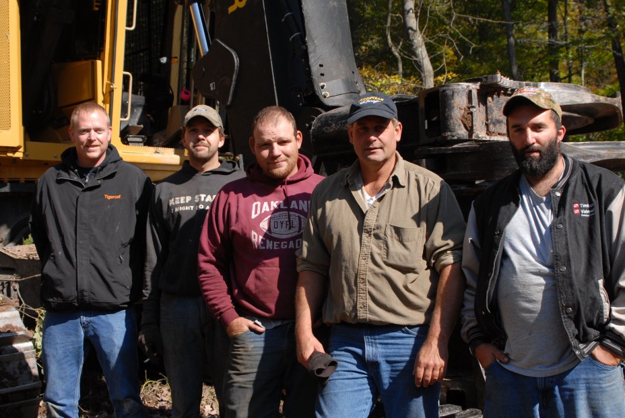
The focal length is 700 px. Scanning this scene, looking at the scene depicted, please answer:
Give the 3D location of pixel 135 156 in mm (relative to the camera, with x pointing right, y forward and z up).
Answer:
(-1507, 5951, 448)

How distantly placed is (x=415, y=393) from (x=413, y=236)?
60 centimetres

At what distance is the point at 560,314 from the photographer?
2.39 metres

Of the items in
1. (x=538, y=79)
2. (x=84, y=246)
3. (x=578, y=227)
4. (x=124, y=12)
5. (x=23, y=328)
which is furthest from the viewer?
(x=538, y=79)

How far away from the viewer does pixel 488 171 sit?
347cm

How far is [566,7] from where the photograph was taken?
48.7 feet

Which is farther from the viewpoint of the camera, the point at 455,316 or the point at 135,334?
the point at 135,334

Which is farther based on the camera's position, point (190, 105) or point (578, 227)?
point (190, 105)

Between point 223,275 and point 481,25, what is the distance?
17733mm

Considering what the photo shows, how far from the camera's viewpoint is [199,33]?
204 inches

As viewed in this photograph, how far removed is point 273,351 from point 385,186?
87cm

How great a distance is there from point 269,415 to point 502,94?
1.97m

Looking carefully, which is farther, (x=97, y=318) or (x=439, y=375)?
(x=97, y=318)

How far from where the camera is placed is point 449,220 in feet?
9.05

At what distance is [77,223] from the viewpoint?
3.53m

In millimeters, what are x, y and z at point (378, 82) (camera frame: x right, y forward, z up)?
(1284, 13476, 2451)

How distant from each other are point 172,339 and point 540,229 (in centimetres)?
187

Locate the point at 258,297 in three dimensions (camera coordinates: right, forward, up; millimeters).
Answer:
(-234, 3057, -389)

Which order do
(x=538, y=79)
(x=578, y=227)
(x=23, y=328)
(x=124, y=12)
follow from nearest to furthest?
(x=578, y=227) → (x=23, y=328) → (x=124, y=12) → (x=538, y=79)

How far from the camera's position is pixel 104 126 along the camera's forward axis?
3.68m

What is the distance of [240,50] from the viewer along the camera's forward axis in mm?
4769

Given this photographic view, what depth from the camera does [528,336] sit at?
2.48 metres

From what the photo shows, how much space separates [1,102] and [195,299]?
270 centimetres
